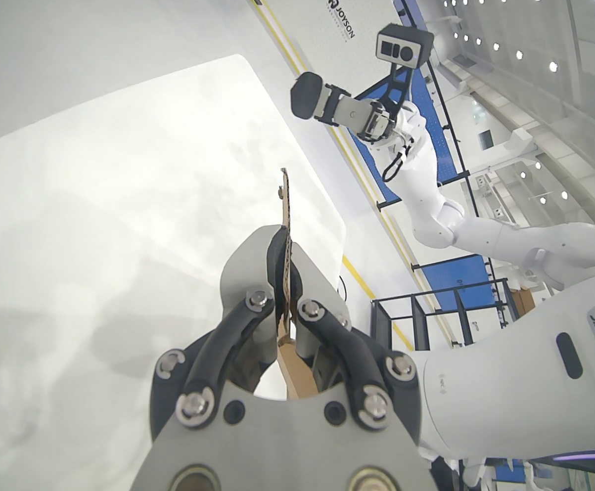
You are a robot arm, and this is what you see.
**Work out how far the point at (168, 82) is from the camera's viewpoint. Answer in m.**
0.357 meters.

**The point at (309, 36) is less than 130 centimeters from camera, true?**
No.

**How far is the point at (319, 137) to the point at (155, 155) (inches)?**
98.0 inches.

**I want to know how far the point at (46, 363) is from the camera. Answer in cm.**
17.0 centimeters.

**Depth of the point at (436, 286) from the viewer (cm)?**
370.5 centimeters.

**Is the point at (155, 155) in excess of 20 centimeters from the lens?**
Yes.

